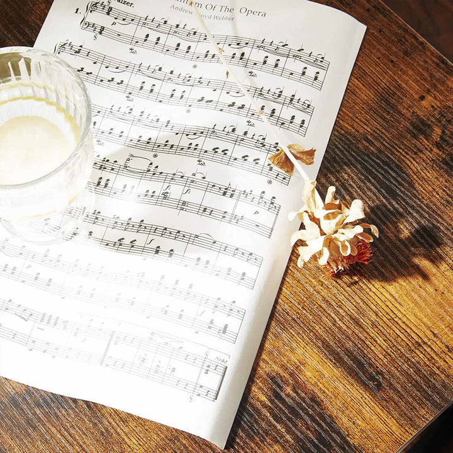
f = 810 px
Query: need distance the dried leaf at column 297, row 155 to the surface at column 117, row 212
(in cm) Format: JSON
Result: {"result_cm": 13.6}
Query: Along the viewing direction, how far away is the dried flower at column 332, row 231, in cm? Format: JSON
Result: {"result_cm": 53.7}
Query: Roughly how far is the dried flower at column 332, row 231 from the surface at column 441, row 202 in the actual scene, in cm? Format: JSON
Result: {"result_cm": 9.9}
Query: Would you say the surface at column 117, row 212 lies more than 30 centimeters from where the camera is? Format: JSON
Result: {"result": true}
